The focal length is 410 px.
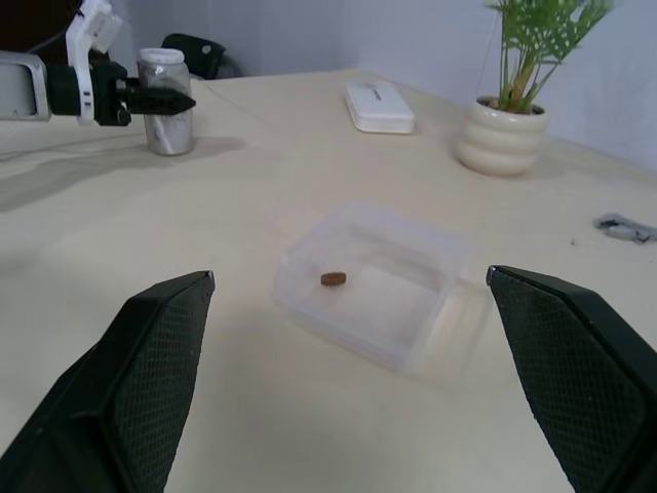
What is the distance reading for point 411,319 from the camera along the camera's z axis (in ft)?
0.91

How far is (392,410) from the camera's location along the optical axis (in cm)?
22.0

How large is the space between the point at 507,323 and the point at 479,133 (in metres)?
0.45

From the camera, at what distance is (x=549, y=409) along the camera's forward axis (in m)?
0.07

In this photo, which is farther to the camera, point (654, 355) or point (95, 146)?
point (95, 146)

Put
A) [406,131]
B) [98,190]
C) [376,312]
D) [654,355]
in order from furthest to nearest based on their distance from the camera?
[406,131]
[98,190]
[376,312]
[654,355]

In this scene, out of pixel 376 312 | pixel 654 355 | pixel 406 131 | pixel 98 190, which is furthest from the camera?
pixel 406 131

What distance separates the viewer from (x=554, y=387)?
2.92 inches

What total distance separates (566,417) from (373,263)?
10.11 inches

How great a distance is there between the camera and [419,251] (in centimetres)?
34.7

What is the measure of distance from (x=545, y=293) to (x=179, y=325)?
0.235ft

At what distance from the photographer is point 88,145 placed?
474mm

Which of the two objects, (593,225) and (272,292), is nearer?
(272,292)

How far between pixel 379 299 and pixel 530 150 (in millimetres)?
315

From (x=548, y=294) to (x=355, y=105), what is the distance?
0.59m

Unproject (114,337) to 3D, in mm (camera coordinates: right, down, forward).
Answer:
(-34, 16, 66)

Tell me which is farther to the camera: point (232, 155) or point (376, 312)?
point (232, 155)

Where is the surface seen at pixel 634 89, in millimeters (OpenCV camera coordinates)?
(429, -210, 552)

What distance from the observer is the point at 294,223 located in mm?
367

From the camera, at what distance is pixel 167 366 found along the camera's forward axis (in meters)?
0.07

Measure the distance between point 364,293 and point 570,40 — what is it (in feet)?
1.16

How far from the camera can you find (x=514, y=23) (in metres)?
0.44

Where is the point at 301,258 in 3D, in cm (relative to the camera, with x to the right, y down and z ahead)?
(-1.8, 1.2, 32.5)
